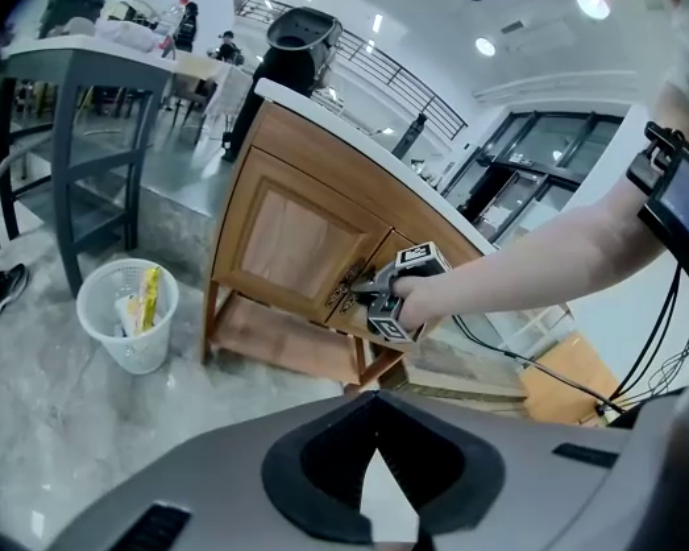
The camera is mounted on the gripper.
[INFO] point (440, 291) range from camera: 231 mm
[INFO] point (221, 233) depth (from camera): 360 mm
[INFO] point (216, 174) vs point (286, 266) nearer camera: point (286, 266)
[INFO] distant one of point (455, 230), point (532, 168): point (532, 168)
[INFO] dist point (440, 291) to point (210, 361): 768 mm
